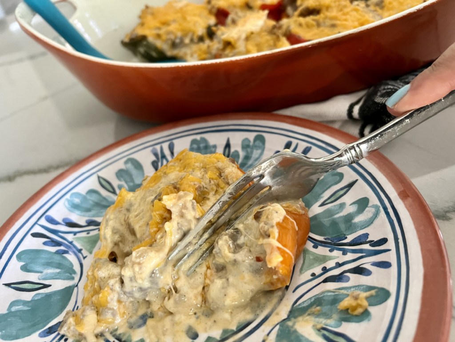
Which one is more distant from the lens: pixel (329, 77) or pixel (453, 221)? pixel (329, 77)
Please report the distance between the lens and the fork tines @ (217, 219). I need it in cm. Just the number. 25.6
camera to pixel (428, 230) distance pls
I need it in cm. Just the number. 23.6
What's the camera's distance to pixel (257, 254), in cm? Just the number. 24.3
